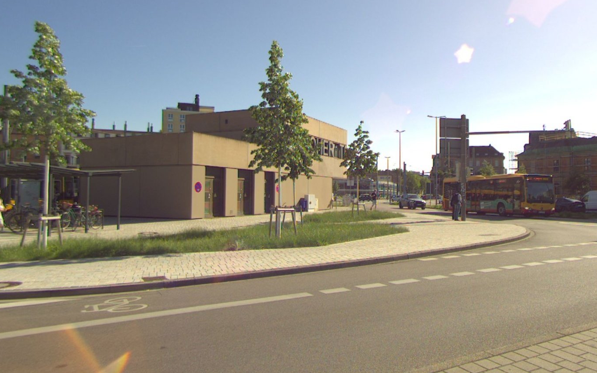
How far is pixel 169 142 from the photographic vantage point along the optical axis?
24353mm

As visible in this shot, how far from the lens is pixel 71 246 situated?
11.2 meters

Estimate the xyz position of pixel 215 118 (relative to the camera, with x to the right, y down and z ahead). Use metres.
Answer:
(-6.46, -5.17, 34.33)

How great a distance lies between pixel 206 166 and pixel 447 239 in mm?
16320

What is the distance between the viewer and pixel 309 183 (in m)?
36.0

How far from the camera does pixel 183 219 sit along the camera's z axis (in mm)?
21968

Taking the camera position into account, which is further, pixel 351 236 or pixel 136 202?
pixel 136 202

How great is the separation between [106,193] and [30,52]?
16111 millimetres

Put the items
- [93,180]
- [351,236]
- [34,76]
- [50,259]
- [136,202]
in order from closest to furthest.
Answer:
[50,259] → [34,76] → [351,236] → [136,202] → [93,180]

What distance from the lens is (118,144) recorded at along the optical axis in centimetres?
2625

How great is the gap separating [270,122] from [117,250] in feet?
17.7

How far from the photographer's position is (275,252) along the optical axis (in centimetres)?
1007

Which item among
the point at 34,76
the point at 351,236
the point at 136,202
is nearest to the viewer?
the point at 34,76

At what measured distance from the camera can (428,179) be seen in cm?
6092

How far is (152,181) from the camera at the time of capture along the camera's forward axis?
24834 mm

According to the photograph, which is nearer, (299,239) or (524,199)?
(299,239)

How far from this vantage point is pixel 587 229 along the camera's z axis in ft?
54.0

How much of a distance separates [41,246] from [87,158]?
17728mm

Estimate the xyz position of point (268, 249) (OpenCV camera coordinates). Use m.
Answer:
(-0.73, 1.51, 10.91)

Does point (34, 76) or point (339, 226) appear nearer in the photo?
point (34, 76)

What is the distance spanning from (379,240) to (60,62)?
33.1ft

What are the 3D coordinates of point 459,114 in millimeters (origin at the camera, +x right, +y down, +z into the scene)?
(9747, -4217, 25527)

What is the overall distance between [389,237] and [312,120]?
2434cm
